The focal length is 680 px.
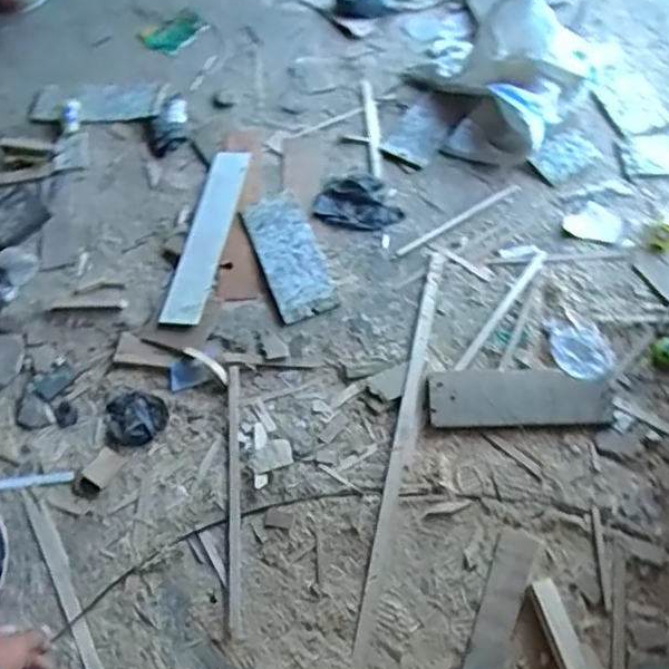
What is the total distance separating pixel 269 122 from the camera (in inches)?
83.45

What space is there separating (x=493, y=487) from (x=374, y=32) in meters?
1.606

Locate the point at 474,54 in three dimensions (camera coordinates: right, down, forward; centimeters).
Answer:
(40.4, -80.9, 200.4)

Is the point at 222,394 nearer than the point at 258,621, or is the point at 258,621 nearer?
the point at 258,621

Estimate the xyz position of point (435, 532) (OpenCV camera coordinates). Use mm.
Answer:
(219, 430, 1470)

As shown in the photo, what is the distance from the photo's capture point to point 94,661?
1.412m

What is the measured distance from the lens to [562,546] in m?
1.426

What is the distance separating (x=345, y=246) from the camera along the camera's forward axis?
6.138 ft

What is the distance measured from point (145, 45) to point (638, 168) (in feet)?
5.539

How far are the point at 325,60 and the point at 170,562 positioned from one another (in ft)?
5.283

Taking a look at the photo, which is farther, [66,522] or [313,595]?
[66,522]

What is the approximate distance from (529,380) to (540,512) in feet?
1.031

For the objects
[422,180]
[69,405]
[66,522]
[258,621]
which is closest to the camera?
[258,621]

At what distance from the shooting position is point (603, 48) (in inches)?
85.31

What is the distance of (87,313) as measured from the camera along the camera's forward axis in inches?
75.19

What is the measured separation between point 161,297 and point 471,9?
1410 millimetres

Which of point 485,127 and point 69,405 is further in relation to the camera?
point 485,127

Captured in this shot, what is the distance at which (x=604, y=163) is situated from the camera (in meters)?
1.960

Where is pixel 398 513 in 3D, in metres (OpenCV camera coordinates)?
(0.141, 0.394, 1.491)

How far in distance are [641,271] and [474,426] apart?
0.619 metres

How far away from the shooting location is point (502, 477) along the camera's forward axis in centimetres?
151.9

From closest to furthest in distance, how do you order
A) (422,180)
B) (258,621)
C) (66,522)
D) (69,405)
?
(258,621)
(66,522)
(69,405)
(422,180)

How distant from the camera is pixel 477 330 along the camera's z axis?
1.698 m
